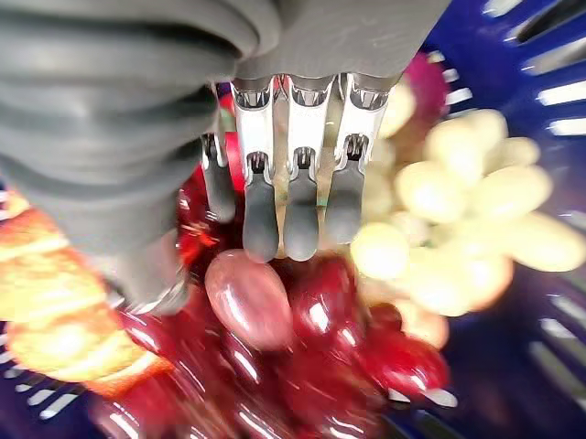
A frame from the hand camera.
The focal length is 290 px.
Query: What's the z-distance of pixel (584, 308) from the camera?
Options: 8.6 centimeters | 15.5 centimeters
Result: 15.5 centimeters
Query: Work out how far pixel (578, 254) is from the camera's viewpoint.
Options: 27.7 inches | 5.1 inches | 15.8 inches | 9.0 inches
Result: 5.1 inches
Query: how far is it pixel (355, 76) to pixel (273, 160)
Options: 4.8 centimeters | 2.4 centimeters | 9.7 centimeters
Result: 4.8 centimeters
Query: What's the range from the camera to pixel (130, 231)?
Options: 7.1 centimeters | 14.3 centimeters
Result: 7.1 centimeters
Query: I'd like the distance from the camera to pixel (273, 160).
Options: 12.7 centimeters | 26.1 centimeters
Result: 12.7 centimeters
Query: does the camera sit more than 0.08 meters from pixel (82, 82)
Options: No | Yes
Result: No
